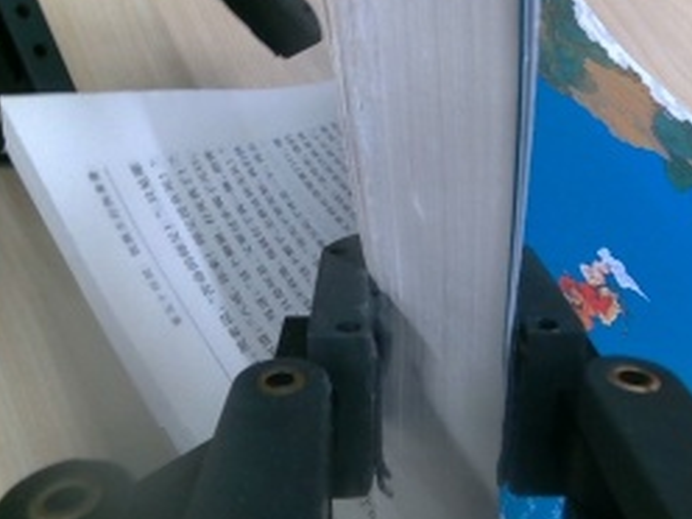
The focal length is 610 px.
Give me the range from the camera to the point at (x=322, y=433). The depth is 0.062 m.
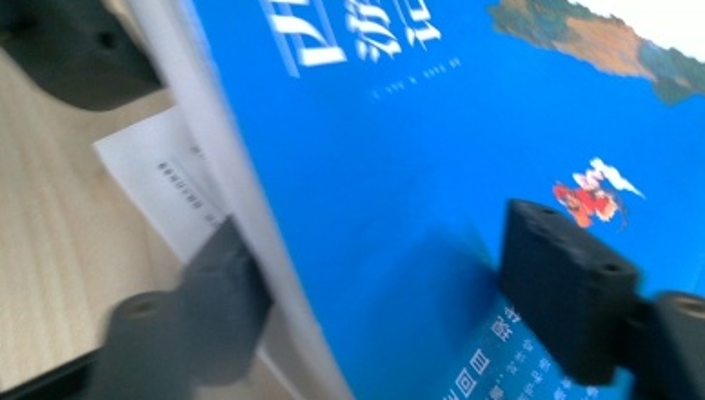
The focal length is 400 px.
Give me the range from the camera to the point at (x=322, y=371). The depth is 0.079 m.
